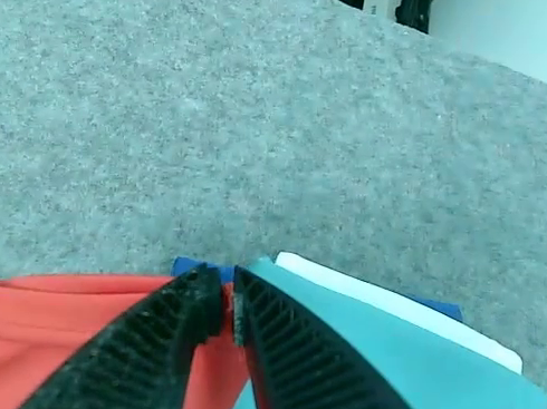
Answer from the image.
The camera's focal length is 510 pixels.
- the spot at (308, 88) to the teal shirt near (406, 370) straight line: 7.4 in
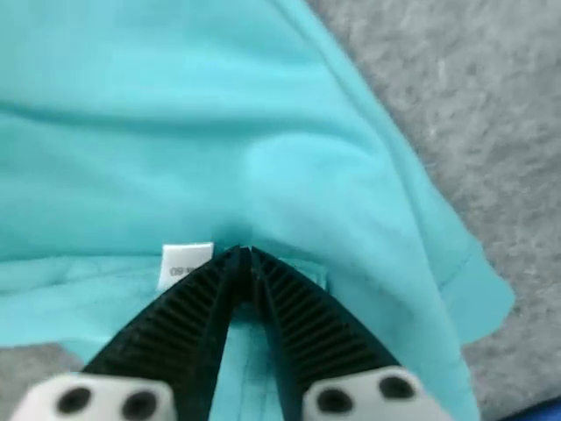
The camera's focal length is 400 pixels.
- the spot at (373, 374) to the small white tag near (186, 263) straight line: 3.0 in
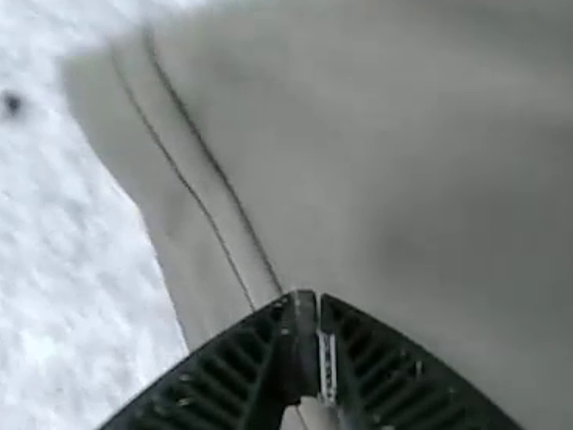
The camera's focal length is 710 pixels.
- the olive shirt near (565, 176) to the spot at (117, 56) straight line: 3.5 in
